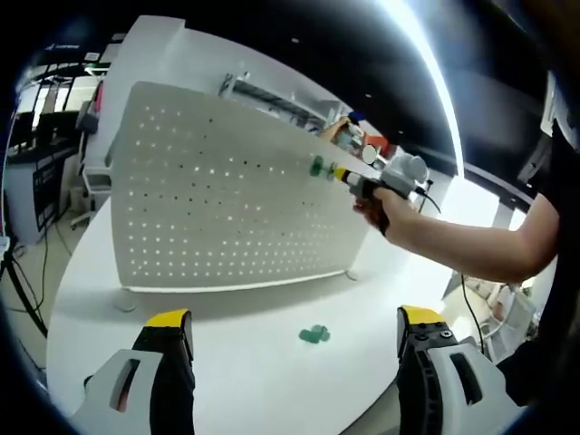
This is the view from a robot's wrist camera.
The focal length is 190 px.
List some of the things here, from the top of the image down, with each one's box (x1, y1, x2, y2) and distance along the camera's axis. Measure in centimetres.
- white perforated board: [111, 82, 374, 289]; 29.0 cm
- green plastic piece: [310, 156, 324, 177]; 38.9 cm
- green plastic piece: [299, 325, 330, 344]; 35.2 cm

